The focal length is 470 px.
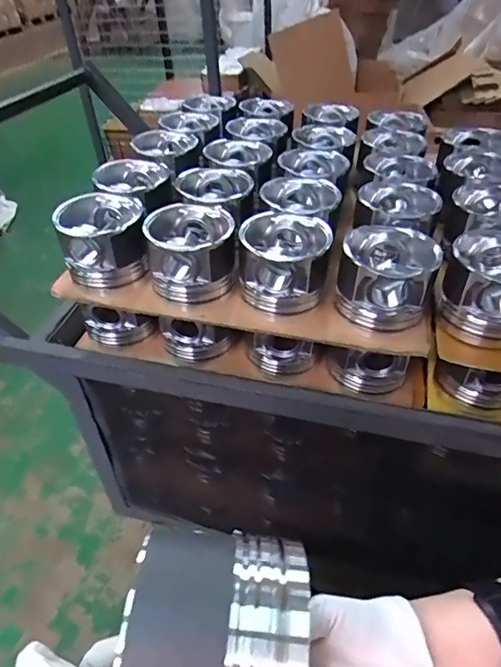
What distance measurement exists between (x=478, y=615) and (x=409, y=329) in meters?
0.310

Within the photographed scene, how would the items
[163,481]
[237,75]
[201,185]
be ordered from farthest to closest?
1. [237,75]
2. [163,481]
3. [201,185]

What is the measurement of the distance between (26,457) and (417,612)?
132.2 cm

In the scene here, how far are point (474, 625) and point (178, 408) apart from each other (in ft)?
1.863

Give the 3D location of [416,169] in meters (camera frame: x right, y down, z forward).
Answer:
(0.274, -0.271, 0.772)

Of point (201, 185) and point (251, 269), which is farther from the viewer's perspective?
point (201, 185)

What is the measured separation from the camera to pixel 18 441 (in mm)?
1419

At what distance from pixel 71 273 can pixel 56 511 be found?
874 mm

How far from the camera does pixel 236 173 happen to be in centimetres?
71.7

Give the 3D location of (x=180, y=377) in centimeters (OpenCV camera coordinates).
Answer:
(-9.3, 5.9, 61.9)

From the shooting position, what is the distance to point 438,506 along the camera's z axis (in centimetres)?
76.6

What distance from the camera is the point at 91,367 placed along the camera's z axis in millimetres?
647

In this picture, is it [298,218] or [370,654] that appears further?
[298,218]

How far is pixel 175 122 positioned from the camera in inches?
36.64

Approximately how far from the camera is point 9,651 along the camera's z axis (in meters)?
1.000

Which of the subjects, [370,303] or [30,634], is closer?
[370,303]

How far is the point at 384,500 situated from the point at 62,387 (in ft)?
1.868

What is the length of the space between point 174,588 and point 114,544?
3.412ft

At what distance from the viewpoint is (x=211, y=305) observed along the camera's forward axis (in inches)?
24.50

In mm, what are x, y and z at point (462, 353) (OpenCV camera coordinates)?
(250, 24, 553)

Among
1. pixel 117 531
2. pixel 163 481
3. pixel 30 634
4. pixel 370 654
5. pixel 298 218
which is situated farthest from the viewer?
pixel 117 531

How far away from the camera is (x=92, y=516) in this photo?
1203 mm

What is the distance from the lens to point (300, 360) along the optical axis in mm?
649
